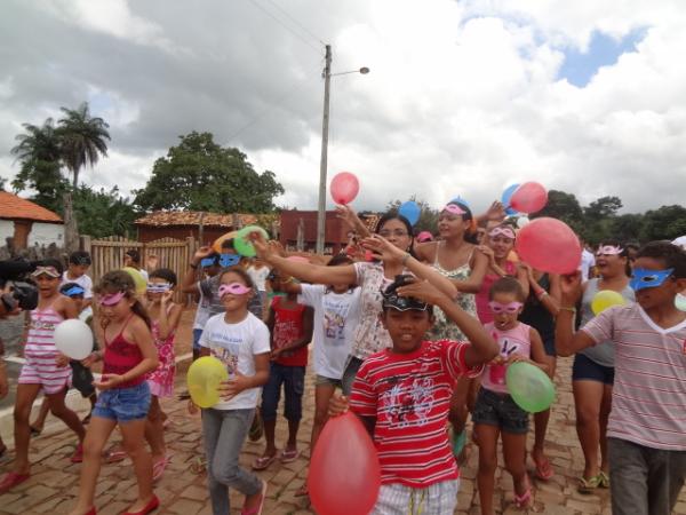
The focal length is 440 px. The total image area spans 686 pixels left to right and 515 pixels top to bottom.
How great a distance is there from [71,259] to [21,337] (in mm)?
3817

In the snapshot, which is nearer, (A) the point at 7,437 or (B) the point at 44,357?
(B) the point at 44,357

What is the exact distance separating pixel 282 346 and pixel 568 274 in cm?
241

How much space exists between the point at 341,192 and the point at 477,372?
2.49 metres

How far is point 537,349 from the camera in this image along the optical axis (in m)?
3.10

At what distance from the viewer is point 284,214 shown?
32.6 m

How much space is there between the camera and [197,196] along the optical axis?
36.3 metres

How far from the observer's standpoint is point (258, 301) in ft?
13.4

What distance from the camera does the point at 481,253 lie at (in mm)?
3281

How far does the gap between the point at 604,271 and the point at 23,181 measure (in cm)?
4420

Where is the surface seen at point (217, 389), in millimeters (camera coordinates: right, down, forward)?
(-764, 806, 2707)

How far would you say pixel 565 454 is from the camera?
4262 mm

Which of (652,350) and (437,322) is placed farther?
(437,322)

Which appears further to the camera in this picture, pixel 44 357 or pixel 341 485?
pixel 44 357

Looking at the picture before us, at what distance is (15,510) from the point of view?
3201 mm

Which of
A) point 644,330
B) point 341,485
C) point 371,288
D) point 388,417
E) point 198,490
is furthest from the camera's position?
point 198,490

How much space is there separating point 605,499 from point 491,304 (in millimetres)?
1903

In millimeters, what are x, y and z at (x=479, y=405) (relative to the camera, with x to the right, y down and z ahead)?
(940, 1018, 3051)

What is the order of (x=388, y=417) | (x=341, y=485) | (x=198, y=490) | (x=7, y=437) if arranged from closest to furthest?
(x=341, y=485), (x=388, y=417), (x=198, y=490), (x=7, y=437)

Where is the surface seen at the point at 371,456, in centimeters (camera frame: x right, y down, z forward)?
(11, 77, 171)

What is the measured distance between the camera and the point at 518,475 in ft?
10.4

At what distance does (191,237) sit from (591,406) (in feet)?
36.1

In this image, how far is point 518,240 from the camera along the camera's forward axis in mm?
3148
